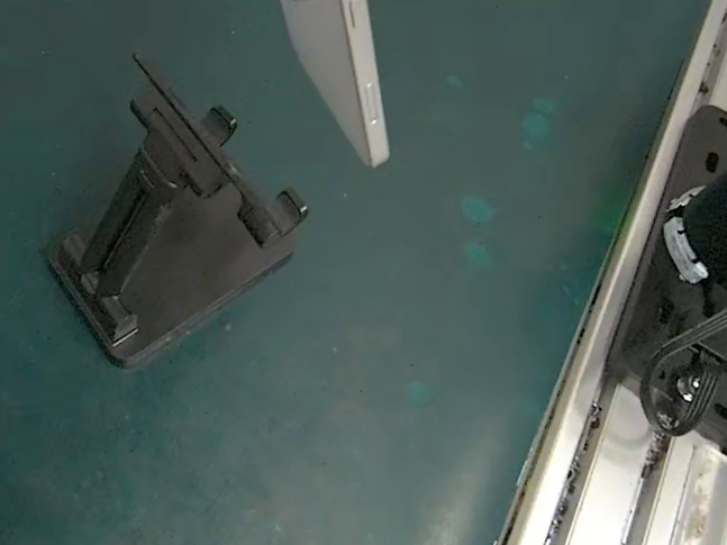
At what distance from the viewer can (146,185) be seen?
0.968 feet

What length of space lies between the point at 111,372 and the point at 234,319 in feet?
0.218

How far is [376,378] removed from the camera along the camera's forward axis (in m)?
0.389

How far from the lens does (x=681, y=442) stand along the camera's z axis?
1.410ft

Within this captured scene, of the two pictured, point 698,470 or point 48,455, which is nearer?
point 48,455

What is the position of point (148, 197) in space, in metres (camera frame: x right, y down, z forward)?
(-0.087, -0.029, 0.298)

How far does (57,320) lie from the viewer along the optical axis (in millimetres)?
341

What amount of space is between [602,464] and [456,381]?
7.4 centimetres

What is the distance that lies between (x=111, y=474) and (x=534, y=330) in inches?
8.96

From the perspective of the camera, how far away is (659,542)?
0.401 meters

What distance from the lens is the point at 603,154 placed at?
50.6 cm

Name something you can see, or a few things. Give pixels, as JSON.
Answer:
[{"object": "black phone stand", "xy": [174, 226]}]

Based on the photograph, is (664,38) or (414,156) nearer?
(414,156)

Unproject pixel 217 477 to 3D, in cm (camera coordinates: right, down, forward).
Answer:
(-6.7, 8.5, 33.8)

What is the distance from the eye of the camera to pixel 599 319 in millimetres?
449

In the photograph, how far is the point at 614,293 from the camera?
45.9 centimetres

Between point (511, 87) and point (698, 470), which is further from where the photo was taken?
point (511, 87)
